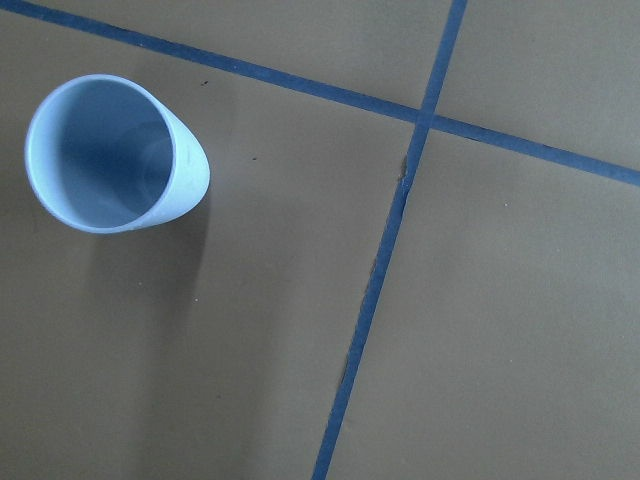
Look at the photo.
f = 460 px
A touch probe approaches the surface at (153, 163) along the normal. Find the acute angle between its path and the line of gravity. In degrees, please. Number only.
15
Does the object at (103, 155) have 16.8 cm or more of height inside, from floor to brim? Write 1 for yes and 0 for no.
0
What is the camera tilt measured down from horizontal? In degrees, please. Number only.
87
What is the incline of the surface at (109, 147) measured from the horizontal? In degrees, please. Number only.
84
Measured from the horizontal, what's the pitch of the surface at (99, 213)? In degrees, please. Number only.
87
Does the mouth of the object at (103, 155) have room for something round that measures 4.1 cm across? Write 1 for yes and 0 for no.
1
